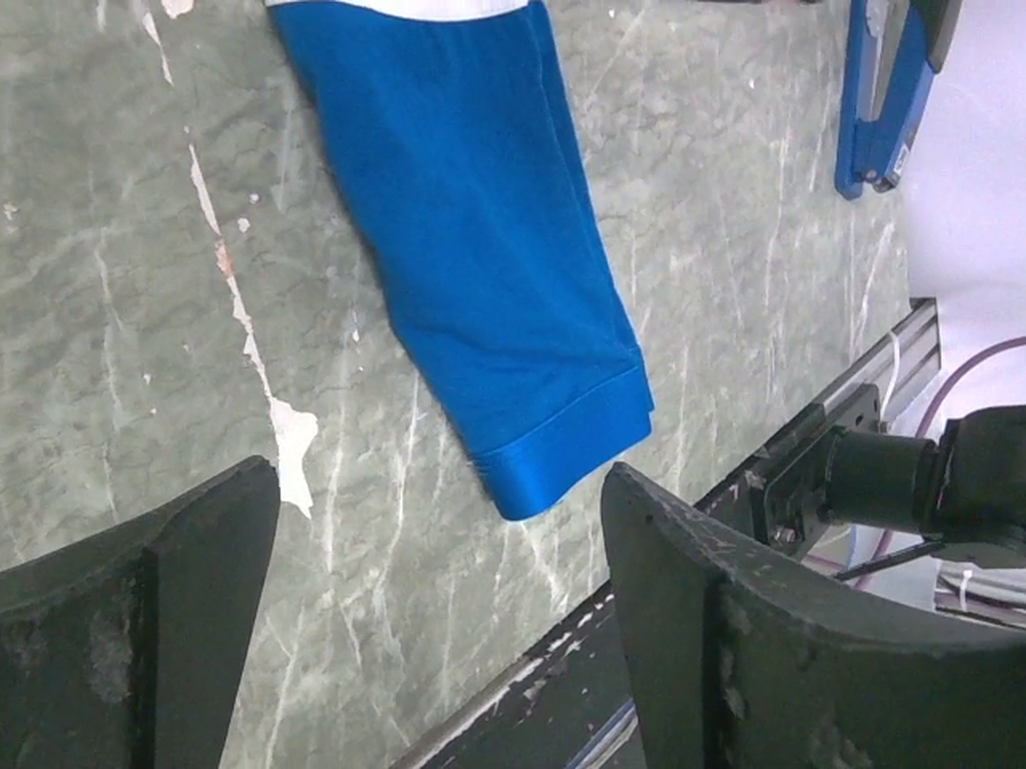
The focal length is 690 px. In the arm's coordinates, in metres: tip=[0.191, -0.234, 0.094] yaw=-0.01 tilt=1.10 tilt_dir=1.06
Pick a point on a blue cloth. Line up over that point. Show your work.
Blue cloth: pixel (435, 92)
Spot straight below the gripper: (258, 446)
Error right in the image ≈ 0.047 m
Error up in the image ≈ 0.114 m
Image right, in the arm's axes = (cos(yaw), sin(yaw)) = (cos(-0.01), sin(-0.01)) = (1.000, -0.010)
Image up, in the arm's axes = (-sin(yaw), cos(yaw)) = (0.010, 1.000)
Move = error right × image right + error up × image up = 0.047 × (1.000, -0.010) + 0.114 × (0.010, 1.000) = (0.048, 0.114) m
Target = tip + move = (0.191, -0.234) + (0.048, 0.114) = (0.239, -0.120) m
Distance to move = √(0.048² + 0.114²) = 0.124 m
Lined up to begin with (within 0.02 m)? 0.124 ≥ 0.02, so no
